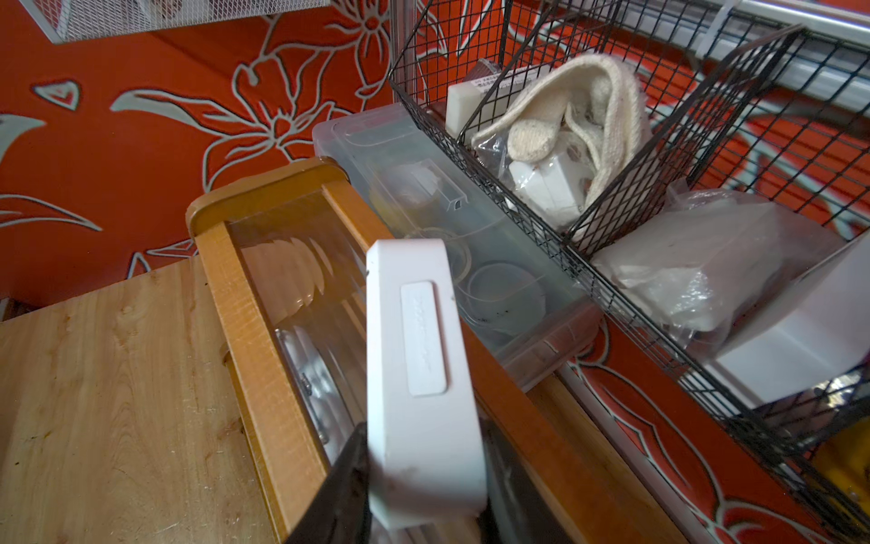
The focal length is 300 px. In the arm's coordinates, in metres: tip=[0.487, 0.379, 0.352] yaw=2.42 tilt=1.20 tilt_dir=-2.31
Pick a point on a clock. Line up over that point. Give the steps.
Clock: pixel (420, 359)
Spot straight below the gripper: (427, 439)
Offset right in the image ≈ -0.004 m
Offset up in the image ≈ 0.015 m
Image right, in the arm's axes = (cos(yaw), sin(yaw)) = (cos(2.42), sin(2.42)) = (-0.751, 0.661)
Image up, in the arm's axes = (-sin(yaw), cos(yaw)) = (-0.661, -0.751)
Move = offset right × image right + offset up × image up = -0.004 × (-0.751, 0.661) + 0.015 × (-0.661, -0.751) = (-0.007, -0.014) m
Target = tip + move = (0.487, 0.379) + (-0.007, -0.014) = (0.480, 0.365) m
Distance to move = √((-0.007)² + (-0.014)²) = 0.016 m
Lined up before the move (within 0.02 m)? 0.016 < 0.02, so yes
